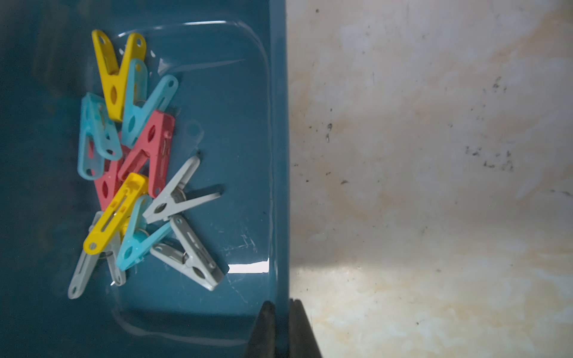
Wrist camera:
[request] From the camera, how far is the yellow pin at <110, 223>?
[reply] 0.143 meters
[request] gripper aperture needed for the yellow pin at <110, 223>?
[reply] 0.016 meters
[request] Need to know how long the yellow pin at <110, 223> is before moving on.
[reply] 0.065 meters
